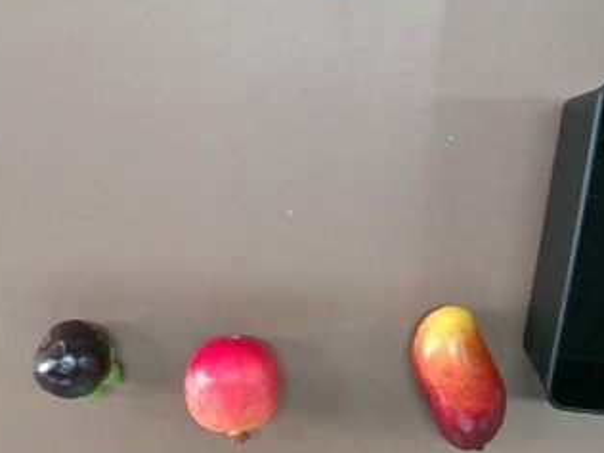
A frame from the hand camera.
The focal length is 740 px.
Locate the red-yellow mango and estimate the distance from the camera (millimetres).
[457, 373], 583 millimetres
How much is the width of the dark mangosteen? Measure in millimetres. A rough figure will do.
about 63 millimetres
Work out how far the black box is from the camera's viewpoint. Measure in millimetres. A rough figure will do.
about 541 millimetres
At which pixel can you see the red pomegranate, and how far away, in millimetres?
[230, 385], 575 millimetres
